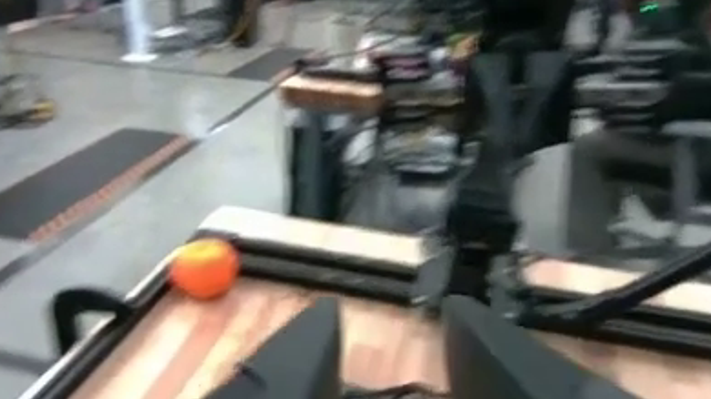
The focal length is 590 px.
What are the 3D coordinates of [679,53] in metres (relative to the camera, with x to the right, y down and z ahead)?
(0.192, -0.086, 0.354)

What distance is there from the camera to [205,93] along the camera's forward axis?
14.808 ft

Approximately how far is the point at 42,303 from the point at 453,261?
6.137 ft

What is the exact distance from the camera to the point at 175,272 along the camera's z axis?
716 millimetres

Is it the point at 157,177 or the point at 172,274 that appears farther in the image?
the point at 157,177

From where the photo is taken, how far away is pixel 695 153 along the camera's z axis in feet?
1.140

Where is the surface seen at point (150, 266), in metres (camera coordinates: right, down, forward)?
(-0.817, 0.270, 2.330)

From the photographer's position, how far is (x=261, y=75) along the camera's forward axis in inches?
199.98

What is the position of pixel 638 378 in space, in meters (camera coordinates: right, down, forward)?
(0.309, 0.195, 0.636)

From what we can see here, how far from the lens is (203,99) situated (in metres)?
4.372

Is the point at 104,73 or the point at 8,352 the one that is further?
the point at 104,73

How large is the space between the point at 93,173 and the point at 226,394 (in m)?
3.351

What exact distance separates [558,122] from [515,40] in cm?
6.1

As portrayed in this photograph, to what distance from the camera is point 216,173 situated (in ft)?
10.513

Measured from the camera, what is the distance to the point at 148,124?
3.839 metres

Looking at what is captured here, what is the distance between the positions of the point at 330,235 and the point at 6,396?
135.7cm

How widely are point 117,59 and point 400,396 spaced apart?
5.547 meters

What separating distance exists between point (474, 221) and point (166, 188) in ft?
8.457

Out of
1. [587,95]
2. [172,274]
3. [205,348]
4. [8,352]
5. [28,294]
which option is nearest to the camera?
[587,95]

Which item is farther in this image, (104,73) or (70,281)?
(104,73)

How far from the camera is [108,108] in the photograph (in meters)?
4.103

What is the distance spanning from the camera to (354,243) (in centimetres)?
84.4

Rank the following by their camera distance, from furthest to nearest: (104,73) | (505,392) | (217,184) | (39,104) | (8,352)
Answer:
(104,73), (39,104), (217,184), (8,352), (505,392)
